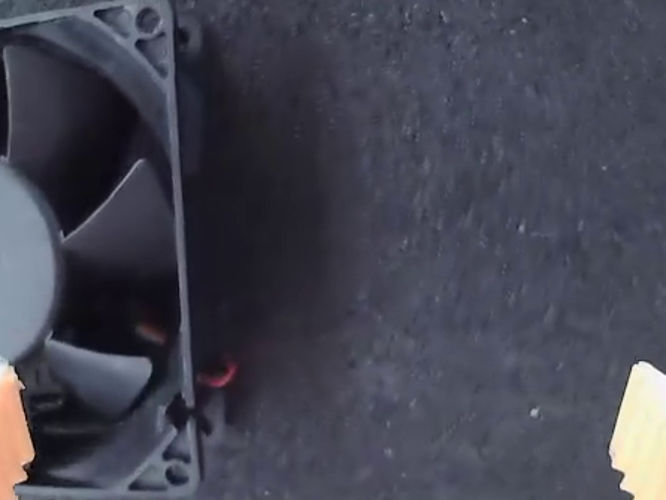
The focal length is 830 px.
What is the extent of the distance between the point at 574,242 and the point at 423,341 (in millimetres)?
41

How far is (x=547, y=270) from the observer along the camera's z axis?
178 mm

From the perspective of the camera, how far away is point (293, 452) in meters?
0.186

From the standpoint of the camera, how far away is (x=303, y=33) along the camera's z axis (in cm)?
17.3

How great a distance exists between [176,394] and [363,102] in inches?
2.86

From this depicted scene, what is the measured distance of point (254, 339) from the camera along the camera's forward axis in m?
0.182

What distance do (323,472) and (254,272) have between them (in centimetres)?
5.0

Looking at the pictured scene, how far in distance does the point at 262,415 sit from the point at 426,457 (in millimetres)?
39

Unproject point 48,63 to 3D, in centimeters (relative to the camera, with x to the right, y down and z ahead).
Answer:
(-5.5, -3.6, 14.8)

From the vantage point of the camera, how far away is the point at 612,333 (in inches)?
7.08

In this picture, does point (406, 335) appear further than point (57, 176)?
Yes

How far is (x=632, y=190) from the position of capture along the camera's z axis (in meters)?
0.175

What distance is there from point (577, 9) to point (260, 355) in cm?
10.6

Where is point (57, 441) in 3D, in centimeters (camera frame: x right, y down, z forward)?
(-5.8, 4.0, 16.0)

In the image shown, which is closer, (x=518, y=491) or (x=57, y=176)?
(x=57, y=176)

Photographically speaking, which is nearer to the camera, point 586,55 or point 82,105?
point 82,105

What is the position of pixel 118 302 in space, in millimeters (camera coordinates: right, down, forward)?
(-41, 10, 154)

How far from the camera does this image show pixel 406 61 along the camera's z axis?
173mm

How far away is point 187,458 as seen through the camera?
0.153 m

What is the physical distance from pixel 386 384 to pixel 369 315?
16mm

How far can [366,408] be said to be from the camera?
0.604ft
